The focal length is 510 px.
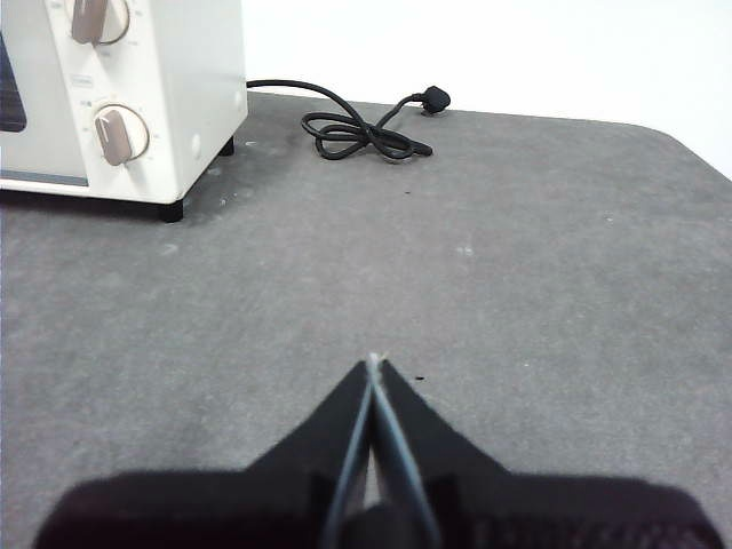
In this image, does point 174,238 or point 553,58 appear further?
point 553,58

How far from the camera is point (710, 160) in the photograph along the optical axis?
749 millimetres

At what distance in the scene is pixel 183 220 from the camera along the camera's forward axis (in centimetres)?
41.5

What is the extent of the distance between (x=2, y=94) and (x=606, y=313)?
1.419 feet

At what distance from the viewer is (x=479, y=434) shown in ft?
0.86

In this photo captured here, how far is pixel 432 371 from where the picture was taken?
298 mm

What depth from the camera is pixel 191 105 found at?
15.05 inches

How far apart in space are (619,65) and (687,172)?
18.5 cm

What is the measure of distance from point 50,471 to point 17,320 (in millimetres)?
118

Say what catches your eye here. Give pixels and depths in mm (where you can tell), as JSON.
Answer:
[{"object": "cord", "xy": [366, 133]}, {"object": "oven", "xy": [126, 93], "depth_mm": 332}]

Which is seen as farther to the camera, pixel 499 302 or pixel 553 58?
pixel 553 58

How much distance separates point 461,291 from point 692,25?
0.55 metres

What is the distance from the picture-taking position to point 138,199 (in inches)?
14.81

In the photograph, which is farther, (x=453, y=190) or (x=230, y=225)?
(x=453, y=190)

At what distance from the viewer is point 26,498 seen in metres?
0.21

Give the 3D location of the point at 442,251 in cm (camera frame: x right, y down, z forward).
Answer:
(5.3, -1.7, 41.0)

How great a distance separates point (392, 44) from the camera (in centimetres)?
68.8

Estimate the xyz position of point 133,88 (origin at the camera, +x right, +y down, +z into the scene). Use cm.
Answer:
(-15.4, -11.8, 33.1)
